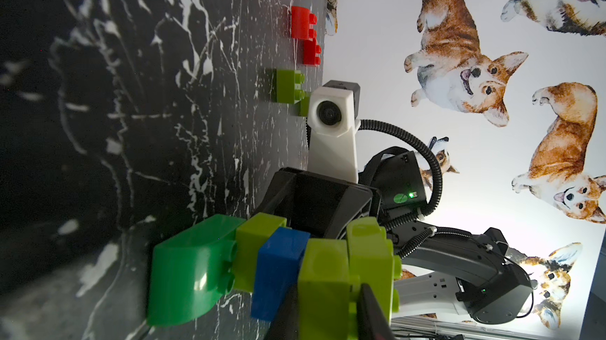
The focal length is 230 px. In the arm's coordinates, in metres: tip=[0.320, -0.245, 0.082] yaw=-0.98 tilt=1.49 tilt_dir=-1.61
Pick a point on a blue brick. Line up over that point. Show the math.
Blue brick: at (280, 253)
Going straight down, the gripper lands at: (191, 279)
Error right in the picture ~ 0.014 m
Error up in the picture ~ -0.001 m
Picture right, in the arm's axes = (cos(yaw), sin(yaw)) = (cos(-0.98), sin(-0.98)) = (0.557, -0.830)
Picture up, in the arm's axes = (-sin(yaw), cos(yaw)) = (0.830, 0.557)
Move = error right * picture right + error up * picture up = 0.014 * (0.557, -0.830) + (-0.001) * (0.830, 0.557) = (0.007, -0.012) m
Goal = tip + move = (0.320, -0.245) + (0.007, -0.012) = (0.327, -0.257) m
Distance to move = sqrt(0.007**2 + (-0.012)**2) = 0.014 m
Lined up before the move (within 0.02 m)? 0.014 < 0.02, so yes
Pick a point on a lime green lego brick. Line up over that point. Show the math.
Lime green lego brick: at (255, 231)
Going straight down, the gripper lands at: (191, 279)
Error right in the picture ~ 0.023 m
Error up in the picture ~ -0.011 m (measured in the arm's xy plane; from this camera angle, the point appears above the landing spot)
Picture right, in the arm's axes = (cos(yaw), sin(yaw)) = (cos(-0.98), sin(-0.98)) = (0.557, -0.830)
Picture up, in the arm's axes = (-sin(yaw), cos(yaw)) = (0.830, 0.557)
Move = error right * picture right + error up * picture up = 0.023 * (0.557, -0.830) + (-0.011) * (0.830, 0.557) = (0.004, -0.025) m
Goal = tip + move = (0.320, -0.245) + (0.004, -0.025) = (0.324, -0.270) m
Distance to move = sqrt(0.004**2 + (-0.025)**2) = 0.025 m
Lined up before the move (within 0.02 m)? 0.025 >= 0.02, so no
